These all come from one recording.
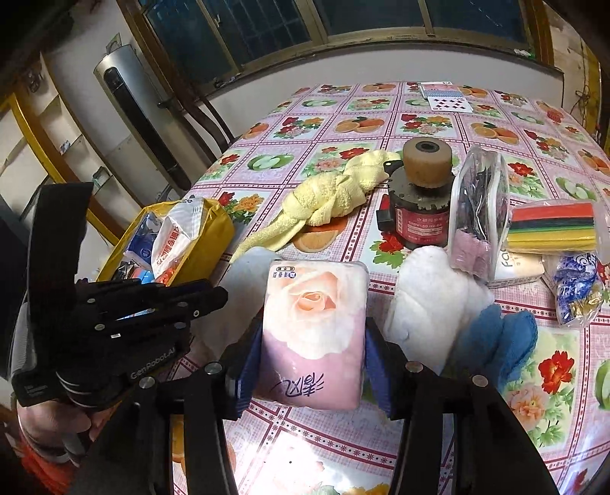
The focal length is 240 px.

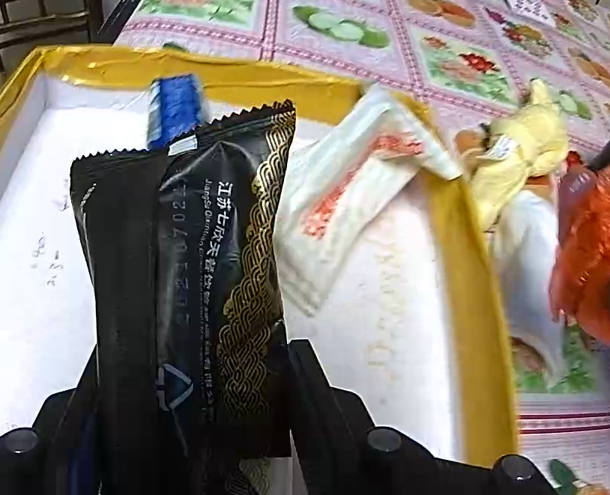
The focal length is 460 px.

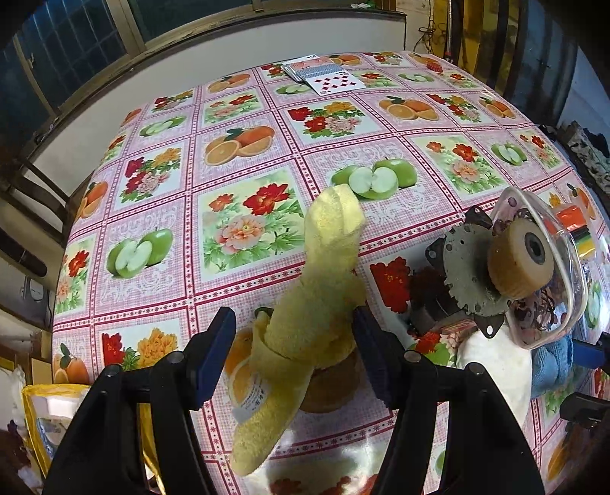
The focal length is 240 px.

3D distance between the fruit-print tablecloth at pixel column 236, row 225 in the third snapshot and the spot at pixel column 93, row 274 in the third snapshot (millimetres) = 177
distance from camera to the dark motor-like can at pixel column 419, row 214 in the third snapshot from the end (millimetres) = 150
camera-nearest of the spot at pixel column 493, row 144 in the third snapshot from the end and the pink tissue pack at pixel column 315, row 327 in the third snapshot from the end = pink tissue pack at pixel column 315, row 327 in the third snapshot from the end
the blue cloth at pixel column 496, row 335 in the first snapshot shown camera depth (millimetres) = 90
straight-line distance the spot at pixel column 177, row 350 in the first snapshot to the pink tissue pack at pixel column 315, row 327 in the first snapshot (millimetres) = 74
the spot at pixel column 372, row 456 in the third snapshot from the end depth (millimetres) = 107
